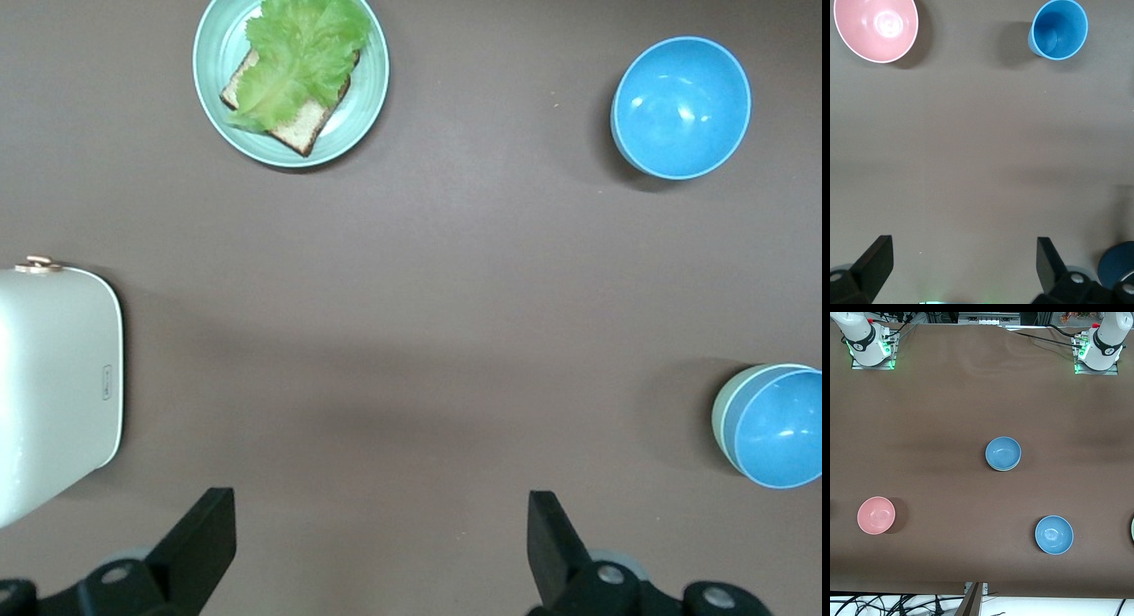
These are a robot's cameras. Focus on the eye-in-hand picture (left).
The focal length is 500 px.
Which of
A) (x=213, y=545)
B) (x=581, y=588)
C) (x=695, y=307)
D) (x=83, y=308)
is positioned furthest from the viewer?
(x=695, y=307)

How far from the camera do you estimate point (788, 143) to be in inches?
21.23

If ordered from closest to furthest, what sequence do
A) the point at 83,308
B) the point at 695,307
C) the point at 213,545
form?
the point at 213,545
the point at 83,308
the point at 695,307

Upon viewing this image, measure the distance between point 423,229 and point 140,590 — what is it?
0.48m

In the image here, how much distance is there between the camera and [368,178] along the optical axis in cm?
54.1

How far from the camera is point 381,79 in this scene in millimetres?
514

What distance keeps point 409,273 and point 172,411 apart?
12.62 inches

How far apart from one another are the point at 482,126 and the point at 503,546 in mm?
491

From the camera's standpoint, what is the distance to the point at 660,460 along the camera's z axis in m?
0.59

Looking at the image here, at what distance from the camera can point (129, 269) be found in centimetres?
55.5

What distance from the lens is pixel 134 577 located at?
0.10 m

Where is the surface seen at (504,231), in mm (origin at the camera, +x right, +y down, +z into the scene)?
(98, -91, 550)

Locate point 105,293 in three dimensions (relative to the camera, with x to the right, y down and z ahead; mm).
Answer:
(-337, -22, 538)

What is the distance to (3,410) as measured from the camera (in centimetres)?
41.1

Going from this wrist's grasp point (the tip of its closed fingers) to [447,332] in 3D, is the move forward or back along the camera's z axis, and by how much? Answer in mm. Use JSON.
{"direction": "forward", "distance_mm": 400}

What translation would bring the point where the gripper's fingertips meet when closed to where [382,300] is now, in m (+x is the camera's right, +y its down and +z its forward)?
(-0.026, -0.076, 0.394)

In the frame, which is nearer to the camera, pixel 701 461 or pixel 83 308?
pixel 83 308

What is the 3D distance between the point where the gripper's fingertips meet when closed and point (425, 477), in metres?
0.45

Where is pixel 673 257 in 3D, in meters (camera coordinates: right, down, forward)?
(0.291, -0.062, 0.557)

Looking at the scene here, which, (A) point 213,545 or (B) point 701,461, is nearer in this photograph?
(A) point 213,545

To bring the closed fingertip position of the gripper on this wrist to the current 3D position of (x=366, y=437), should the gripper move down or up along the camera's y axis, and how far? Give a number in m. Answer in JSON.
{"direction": "down", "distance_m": 0.082}

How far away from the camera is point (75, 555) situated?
0.60 metres

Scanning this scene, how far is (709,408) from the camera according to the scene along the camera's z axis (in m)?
0.58

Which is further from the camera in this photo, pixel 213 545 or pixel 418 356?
pixel 418 356

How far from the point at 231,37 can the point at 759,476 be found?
2.413 ft

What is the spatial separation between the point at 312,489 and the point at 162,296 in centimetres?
28.3

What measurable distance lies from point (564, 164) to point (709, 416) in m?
0.34
